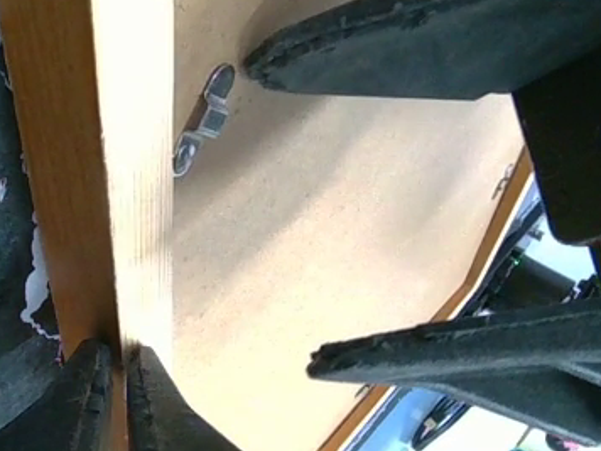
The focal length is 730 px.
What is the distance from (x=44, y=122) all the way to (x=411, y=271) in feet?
0.932

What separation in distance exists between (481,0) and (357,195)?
0.112 m

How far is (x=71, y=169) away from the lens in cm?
10.7

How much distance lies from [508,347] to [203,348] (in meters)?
0.100

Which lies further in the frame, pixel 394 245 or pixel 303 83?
pixel 394 245

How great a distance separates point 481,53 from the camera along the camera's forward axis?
15.3cm

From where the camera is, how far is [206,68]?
0.133 metres

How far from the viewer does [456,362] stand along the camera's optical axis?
123mm

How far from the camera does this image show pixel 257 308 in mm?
220

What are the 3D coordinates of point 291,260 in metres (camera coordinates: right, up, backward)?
(-0.004, -0.011, -0.222)

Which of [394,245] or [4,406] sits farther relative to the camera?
[394,245]

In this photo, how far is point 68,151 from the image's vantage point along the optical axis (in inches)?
4.14

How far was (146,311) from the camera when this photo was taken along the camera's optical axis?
0.135m

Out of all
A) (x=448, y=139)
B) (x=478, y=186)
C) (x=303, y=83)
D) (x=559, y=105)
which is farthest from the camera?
(x=478, y=186)

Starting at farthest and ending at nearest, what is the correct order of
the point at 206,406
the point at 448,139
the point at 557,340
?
the point at 448,139, the point at 206,406, the point at 557,340

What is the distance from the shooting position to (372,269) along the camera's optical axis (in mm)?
307

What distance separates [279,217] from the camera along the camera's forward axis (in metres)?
0.196

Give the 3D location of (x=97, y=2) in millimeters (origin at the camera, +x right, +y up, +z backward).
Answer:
(-24, 27, -86)

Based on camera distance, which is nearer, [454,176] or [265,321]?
[265,321]

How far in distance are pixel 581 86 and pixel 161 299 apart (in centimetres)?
10.1

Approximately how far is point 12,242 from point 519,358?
0.086 meters

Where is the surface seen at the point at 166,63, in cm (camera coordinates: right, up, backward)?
(-1.9, 2.3, -10.4)

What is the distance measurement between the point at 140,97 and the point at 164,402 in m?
0.044
